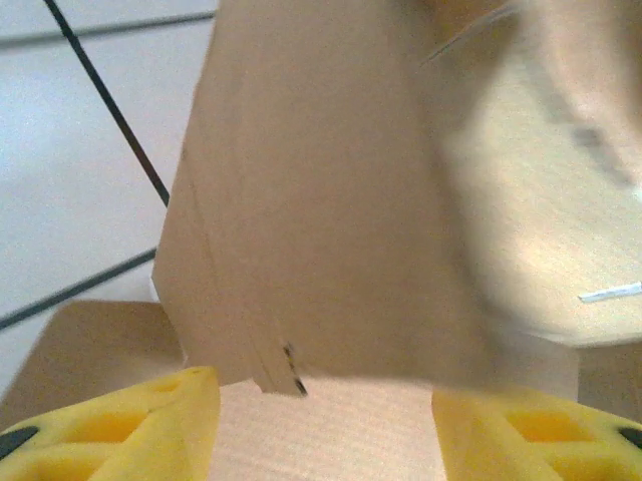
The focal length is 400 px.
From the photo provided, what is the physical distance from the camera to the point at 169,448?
66 mm

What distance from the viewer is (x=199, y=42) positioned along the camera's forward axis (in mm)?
196

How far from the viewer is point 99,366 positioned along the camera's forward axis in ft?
0.45

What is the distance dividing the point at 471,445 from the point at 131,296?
12.6 cm

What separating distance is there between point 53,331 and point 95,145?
0.07 m

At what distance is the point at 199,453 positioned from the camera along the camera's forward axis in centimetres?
8.2

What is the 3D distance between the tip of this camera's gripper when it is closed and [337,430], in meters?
0.09

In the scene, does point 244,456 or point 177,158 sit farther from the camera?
point 177,158

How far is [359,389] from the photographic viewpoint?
180 mm

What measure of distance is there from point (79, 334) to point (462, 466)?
0.416ft

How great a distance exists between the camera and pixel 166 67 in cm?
18.3

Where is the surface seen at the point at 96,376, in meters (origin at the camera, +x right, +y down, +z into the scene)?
(-0.076, 0.046, 0.135)

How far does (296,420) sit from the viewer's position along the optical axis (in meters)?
0.16

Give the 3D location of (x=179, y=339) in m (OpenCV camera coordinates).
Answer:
(-0.052, 0.036, 0.148)

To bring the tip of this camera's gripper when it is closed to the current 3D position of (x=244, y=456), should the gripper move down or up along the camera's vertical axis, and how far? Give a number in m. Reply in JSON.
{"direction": "down", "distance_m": 0.047}

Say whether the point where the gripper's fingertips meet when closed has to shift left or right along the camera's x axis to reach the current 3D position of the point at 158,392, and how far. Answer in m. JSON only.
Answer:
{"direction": "left", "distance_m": 0.033}

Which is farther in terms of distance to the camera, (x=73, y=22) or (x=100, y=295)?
(x=73, y=22)

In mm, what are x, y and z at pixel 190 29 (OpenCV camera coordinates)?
(-64, -106, 195)

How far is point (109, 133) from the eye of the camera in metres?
0.16

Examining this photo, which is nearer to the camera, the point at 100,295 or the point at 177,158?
the point at 100,295

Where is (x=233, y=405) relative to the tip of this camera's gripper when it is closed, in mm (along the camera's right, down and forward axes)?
(-35, 29, 60)

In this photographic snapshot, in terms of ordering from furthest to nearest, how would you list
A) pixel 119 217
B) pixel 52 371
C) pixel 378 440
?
pixel 378 440
pixel 119 217
pixel 52 371

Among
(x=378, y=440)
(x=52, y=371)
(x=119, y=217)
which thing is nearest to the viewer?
(x=52, y=371)

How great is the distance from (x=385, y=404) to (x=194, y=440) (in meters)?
0.12

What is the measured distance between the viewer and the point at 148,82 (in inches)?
6.98

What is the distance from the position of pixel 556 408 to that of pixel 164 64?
197 millimetres
